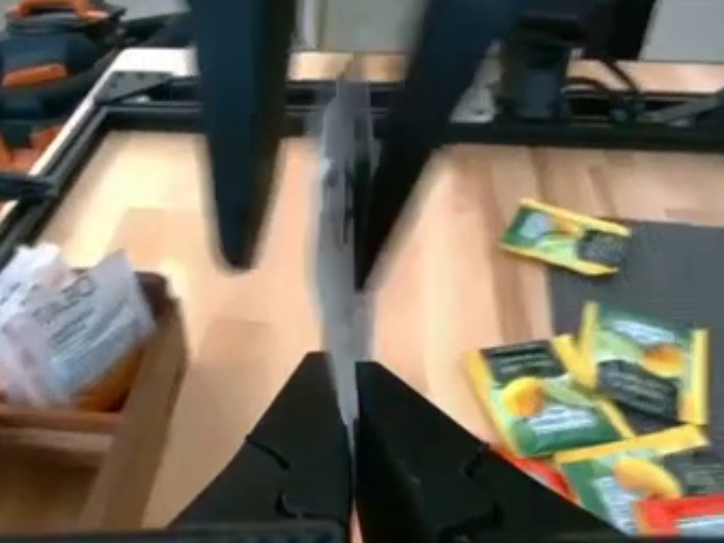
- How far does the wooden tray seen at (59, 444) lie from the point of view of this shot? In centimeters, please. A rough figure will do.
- About 32 cm
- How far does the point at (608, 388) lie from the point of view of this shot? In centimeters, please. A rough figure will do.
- About 39 cm
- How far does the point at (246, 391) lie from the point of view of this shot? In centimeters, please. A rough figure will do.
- About 38 cm
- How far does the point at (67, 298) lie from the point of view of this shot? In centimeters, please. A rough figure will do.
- About 32 cm
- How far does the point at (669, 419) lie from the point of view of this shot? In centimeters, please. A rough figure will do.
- About 37 cm
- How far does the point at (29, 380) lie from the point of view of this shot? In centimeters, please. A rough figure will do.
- About 31 cm
